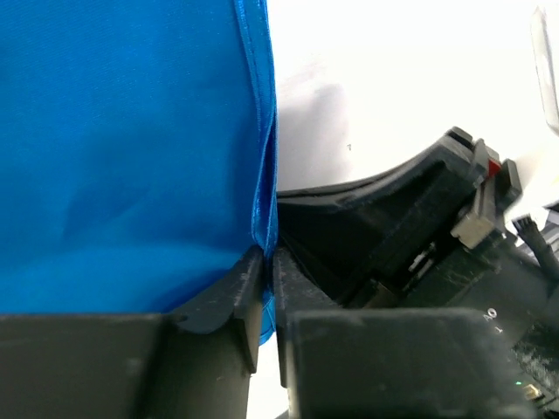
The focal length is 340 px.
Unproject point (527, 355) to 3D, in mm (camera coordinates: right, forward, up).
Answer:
(79, 109, -46)

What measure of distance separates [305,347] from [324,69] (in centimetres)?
17.8

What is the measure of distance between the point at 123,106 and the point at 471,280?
139mm

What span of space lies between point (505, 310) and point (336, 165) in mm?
131

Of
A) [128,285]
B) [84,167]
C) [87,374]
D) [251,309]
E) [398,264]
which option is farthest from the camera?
[128,285]

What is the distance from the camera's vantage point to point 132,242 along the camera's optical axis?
0.523 feet

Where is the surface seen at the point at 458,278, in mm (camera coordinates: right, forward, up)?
(52, 101, -19)

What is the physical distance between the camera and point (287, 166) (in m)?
0.201

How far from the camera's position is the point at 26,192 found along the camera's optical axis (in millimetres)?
135

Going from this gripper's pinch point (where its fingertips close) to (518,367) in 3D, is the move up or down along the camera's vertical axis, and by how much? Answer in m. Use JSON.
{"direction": "down", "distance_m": 0.033}

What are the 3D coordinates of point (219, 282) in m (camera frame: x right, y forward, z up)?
(-0.018, 0.100, -0.020)

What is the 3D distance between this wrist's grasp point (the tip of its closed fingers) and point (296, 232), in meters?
0.015

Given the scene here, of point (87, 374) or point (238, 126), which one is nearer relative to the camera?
point (87, 374)

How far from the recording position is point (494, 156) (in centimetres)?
12.4

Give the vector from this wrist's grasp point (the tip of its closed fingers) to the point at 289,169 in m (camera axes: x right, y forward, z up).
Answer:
(0.010, 0.054, 0.043)

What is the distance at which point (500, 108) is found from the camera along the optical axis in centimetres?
27.7

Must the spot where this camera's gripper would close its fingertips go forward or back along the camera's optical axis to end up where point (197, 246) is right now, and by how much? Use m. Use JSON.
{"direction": "forward", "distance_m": 0.021}

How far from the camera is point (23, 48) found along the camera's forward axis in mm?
114

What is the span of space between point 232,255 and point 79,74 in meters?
0.102

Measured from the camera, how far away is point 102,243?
156mm

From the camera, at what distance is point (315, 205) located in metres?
0.137

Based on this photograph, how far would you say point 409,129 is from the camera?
23.7cm

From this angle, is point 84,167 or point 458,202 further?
point 84,167

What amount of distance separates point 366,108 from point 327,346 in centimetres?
20.0

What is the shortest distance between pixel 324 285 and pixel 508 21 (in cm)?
23.3

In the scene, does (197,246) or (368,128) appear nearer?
(197,246)

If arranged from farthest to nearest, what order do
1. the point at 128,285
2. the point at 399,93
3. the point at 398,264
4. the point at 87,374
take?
the point at 399,93 > the point at 128,285 > the point at 398,264 > the point at 87,374
